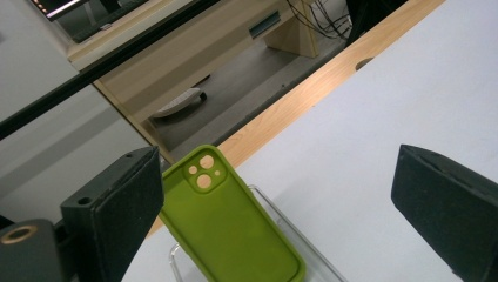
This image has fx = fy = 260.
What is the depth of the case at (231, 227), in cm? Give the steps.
Physical size ≈ 7.5 cm
Opposite edges: (191, 258), (260, 205)
Size in the image = √((260 - 191)² + (258 - 205)²) = 87 px
Distance = focal length × physical size / size in the image = 260 × 7.5 / 87 = 22.4 cm
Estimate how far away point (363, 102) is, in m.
0.36
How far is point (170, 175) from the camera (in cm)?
23.1
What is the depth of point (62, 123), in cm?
112.6
